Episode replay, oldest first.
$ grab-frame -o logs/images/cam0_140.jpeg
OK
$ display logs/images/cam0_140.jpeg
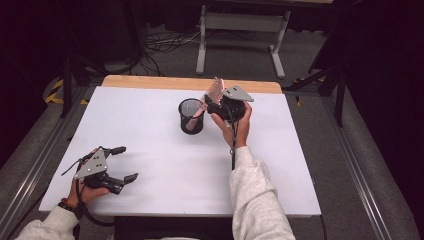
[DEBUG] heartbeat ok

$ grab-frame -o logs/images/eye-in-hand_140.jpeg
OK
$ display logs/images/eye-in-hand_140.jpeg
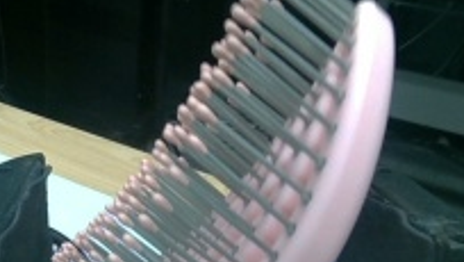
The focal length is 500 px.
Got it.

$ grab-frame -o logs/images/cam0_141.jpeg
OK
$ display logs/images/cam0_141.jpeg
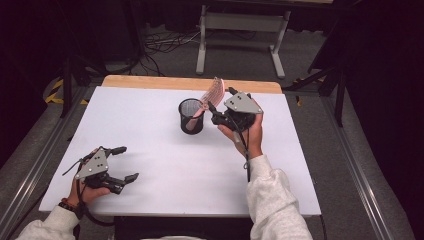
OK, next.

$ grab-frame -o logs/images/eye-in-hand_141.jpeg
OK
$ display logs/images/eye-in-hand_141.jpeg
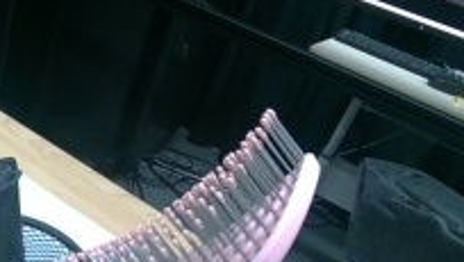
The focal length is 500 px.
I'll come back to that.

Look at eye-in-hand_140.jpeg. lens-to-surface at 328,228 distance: 0.2 ft.
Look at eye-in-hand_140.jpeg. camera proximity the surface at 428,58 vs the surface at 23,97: The surface at 23,97.
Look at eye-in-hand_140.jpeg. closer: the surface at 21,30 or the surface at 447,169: The surface at 21,30.
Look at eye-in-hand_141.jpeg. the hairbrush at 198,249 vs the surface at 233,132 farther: The surface at 233,132.
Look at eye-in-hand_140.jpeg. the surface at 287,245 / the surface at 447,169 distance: 6.3 ft.
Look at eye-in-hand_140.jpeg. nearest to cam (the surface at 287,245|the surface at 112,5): The surface at 287,245.
